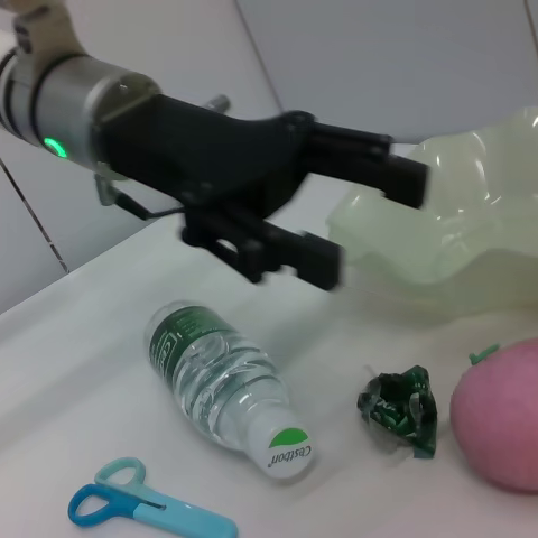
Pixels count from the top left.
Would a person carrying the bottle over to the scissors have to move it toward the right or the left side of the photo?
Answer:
left
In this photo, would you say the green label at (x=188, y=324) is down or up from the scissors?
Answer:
up
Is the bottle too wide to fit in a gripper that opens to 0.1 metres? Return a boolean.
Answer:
false
